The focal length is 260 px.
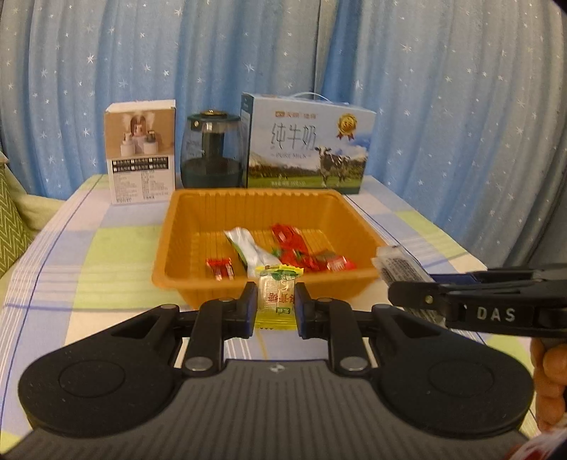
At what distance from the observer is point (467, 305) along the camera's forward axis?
102mm

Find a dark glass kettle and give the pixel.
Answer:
[210,151]

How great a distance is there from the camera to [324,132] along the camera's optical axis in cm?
50.5

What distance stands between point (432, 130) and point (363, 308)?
0.69 m

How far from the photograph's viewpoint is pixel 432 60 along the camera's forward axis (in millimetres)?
585

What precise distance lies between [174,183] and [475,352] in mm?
500

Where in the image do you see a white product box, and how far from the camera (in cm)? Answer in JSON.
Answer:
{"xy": [141, 155], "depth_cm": 41.9}

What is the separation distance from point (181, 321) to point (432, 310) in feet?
0.44

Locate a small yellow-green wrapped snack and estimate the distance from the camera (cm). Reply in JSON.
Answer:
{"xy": [276, 295], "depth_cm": 14.6}

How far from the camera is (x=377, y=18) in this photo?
1.712 ft

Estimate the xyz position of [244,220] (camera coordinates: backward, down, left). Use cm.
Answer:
(-41.3, -0.6, 5.0)

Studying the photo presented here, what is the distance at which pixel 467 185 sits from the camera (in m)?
0.85

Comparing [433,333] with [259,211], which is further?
[259,211]

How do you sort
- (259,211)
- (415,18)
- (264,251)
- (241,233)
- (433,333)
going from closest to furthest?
(433,333) < (264,251) < (241,233) < (259,211) < (415,18)

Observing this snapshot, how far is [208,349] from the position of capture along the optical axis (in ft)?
0.22

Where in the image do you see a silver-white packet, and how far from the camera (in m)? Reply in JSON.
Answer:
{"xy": [247, 245], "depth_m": 0.348}

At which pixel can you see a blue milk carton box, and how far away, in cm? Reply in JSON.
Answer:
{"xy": [306, 149], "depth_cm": 51.3}

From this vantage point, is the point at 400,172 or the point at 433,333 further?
the point at 400,172

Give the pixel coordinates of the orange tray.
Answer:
(177, 230)

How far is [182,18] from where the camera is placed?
0.55 metres

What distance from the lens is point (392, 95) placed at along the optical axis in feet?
2.18

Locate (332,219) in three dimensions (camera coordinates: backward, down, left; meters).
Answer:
(-0.427, -0.007, -0.091)

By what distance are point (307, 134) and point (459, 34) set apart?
26.16 inches
